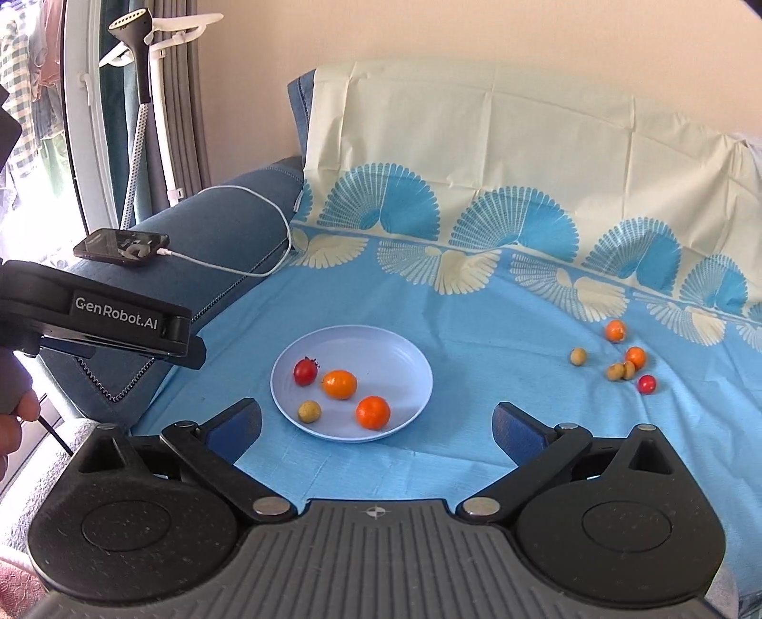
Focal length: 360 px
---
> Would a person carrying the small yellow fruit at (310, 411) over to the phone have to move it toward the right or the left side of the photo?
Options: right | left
left
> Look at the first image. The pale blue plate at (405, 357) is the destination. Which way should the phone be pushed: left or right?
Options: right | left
right
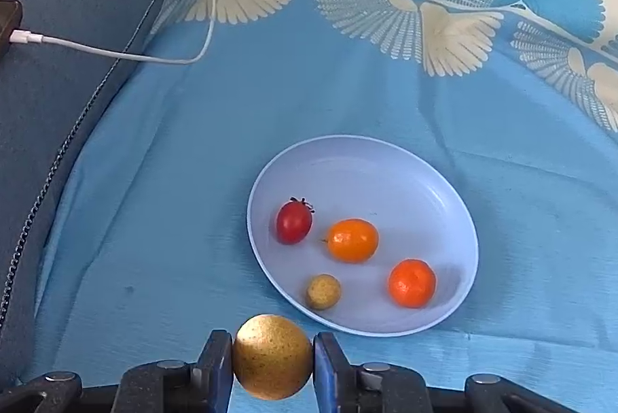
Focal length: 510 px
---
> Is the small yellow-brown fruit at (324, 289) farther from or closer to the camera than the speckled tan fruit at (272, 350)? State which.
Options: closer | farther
farther
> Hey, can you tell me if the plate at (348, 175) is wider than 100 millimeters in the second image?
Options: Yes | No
Yes
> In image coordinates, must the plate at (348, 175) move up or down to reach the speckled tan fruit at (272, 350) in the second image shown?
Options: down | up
down
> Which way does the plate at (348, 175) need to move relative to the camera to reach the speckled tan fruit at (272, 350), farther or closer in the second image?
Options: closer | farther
closer
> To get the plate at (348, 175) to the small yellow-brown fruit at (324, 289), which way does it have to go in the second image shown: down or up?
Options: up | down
down
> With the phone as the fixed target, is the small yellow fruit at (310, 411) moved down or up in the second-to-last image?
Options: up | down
up
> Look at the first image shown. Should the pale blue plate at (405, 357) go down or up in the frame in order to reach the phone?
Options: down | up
up
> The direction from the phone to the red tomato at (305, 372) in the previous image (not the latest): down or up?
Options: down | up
down
